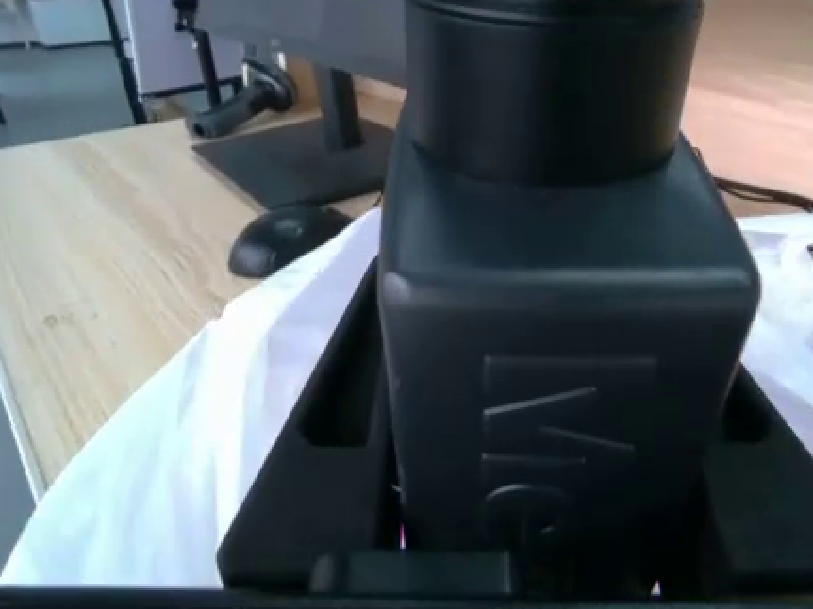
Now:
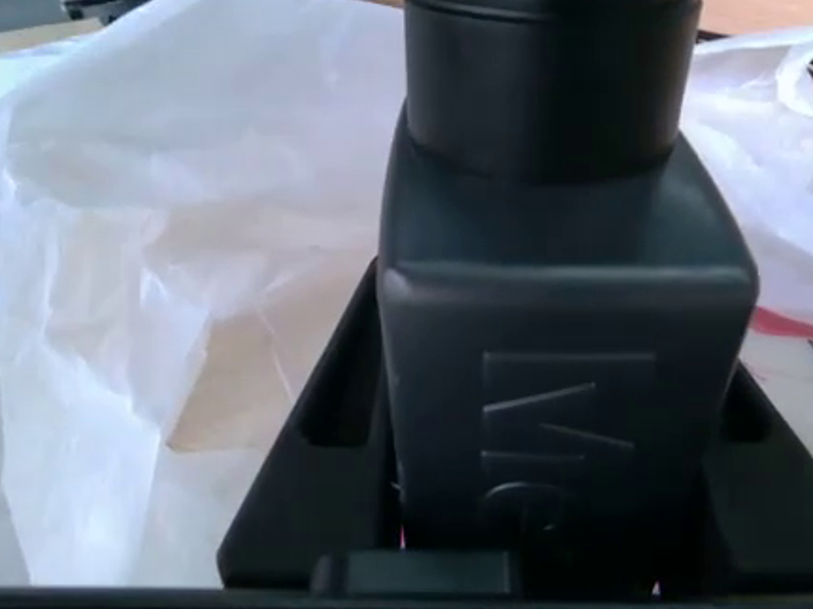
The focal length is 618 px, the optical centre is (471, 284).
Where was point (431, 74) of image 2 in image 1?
on the gripper
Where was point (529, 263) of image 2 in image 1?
on the gripper
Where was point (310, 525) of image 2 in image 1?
on the gripper
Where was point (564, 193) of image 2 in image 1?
on the gripper
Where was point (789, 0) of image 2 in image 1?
[796, 149]
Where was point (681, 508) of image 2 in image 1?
on the gripper
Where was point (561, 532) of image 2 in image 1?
on the gripper
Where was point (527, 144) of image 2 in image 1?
on the gripper
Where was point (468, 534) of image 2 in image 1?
on the gripper
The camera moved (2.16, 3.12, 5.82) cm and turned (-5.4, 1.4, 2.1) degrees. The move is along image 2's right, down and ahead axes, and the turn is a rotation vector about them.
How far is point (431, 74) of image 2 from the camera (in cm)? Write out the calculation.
Same point in image 1: it moves with the camera, so can't triangulate
Depth by eye ≈ 6.5 cm
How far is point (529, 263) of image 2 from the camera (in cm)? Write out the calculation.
Same point in image 1: it moves with the camera, so can't triangulate
Depth by eye ≈ 5.7 cm
